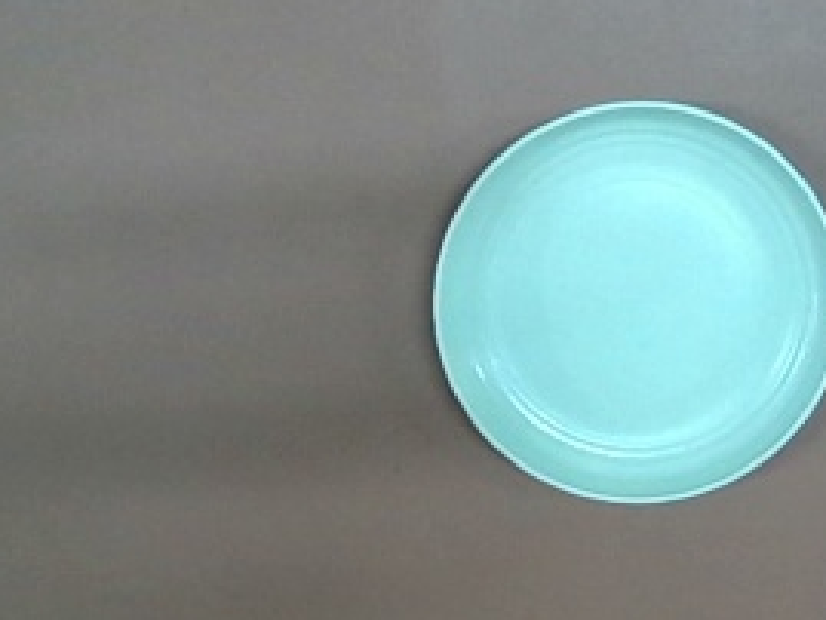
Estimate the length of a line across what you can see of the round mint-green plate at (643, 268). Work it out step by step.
True span ≈ 19.8 cm
Edges: (638, 102), (638, 501)
Span in pixels = 501 − 102 = 399 px
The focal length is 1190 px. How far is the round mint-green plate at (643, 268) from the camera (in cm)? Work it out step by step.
Depth = focal length × true span / span in pixels = 1190 × 19.8 / 399 = 59.1 cm
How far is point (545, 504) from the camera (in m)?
0.623
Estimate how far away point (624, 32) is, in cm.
56.3
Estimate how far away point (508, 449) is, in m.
0.595
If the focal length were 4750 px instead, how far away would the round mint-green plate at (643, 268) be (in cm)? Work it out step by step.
Depth = focal length × true span / span in pixels = 4750 × 19.8 / 399 = 235.7 cm
